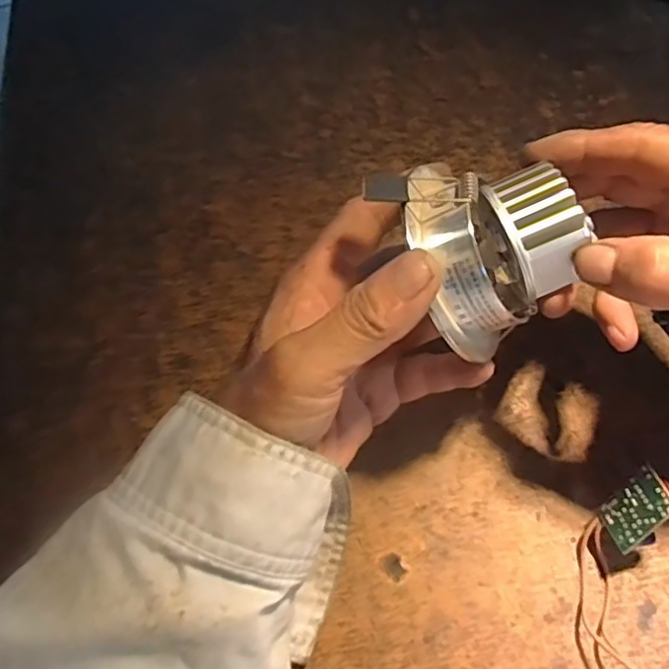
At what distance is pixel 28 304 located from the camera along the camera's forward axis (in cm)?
38.4

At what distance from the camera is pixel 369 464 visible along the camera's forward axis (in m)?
0.331

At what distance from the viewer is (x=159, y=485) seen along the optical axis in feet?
0.807

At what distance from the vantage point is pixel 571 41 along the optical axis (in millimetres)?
435

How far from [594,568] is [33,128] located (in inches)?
16.31

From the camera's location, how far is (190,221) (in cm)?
39.8

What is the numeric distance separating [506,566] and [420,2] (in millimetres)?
383

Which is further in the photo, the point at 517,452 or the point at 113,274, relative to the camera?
the point at 113,274

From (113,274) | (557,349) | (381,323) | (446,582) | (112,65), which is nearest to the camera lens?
(381,323)

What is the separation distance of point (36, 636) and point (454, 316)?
185 millimetres

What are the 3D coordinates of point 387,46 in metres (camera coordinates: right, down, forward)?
(0.038, -0.200, 0.444)

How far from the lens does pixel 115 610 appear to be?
0.230 meters

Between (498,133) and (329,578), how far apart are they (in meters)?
0.288

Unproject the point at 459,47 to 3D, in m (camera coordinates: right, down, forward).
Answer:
(0.088, -0.199, 0.440)

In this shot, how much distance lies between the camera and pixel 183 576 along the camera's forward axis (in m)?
0.238

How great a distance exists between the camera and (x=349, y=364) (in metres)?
0.232

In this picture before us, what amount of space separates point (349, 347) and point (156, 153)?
0.814 feet

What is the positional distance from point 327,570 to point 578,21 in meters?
0.403

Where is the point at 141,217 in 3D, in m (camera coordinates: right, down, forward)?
(-0.114, -0.070, 0.401)

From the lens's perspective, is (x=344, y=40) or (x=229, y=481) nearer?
(x=229, y=481)

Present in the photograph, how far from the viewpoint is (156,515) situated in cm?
24.2

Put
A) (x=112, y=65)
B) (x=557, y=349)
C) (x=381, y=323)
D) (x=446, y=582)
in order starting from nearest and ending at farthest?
1. (x=381, y=323)
2. (x=446, y=582)
3. (x=557, y=349)
4. (x=112, y=65)

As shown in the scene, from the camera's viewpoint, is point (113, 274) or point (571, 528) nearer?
point (571, 528)
